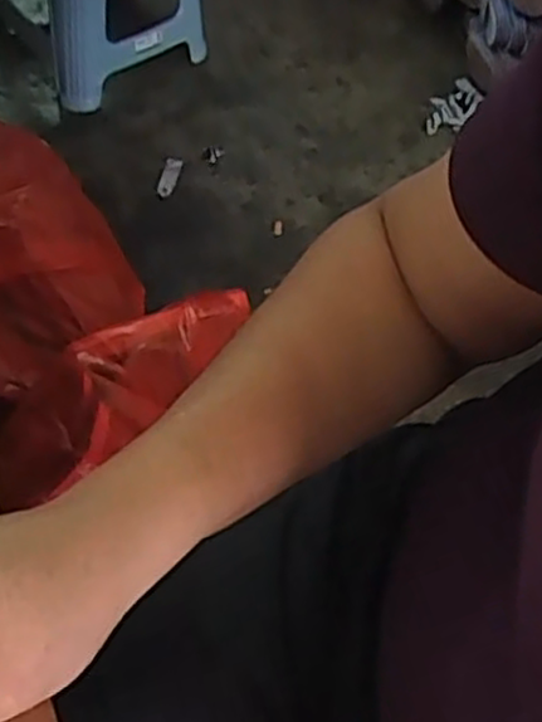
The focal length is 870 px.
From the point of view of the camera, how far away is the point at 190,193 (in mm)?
1398

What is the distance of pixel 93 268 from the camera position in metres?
1.044

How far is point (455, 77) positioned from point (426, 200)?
1349 millimetres

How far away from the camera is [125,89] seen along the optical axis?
58.35 inches

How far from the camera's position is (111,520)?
11.47 inches

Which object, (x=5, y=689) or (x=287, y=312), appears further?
(x=287, y=312)

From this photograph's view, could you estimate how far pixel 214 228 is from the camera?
135.7cm

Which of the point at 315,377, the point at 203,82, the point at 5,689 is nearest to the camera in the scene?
the point at 5,689

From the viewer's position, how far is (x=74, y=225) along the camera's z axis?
42.21 inches

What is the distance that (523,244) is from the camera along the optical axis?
294 millimetres

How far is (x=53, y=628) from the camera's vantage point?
10.51 inches

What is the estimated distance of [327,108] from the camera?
1541mm

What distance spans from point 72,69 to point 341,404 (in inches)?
48.61

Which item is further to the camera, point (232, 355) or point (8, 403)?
point (8, 403)

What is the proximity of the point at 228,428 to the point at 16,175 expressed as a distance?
83.8 cm

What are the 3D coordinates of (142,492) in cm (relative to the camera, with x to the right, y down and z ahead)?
(-4.6, 4.6, 30.6)

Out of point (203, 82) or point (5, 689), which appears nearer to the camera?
point (5, 689)

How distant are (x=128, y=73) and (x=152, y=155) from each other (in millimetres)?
159

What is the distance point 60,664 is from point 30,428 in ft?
2.095

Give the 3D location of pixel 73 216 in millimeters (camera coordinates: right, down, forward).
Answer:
(-250, -182, 1080)

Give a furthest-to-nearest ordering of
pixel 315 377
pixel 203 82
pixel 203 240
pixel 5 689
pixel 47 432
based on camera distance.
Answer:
pixel 203 82 → pixel 203 240 → pixel 47 432 → pixel 315 377 → pixel 5 689

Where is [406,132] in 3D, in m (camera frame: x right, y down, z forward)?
(0.240, -0.407, 1.554)

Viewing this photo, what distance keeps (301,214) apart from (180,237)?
20.2 cm
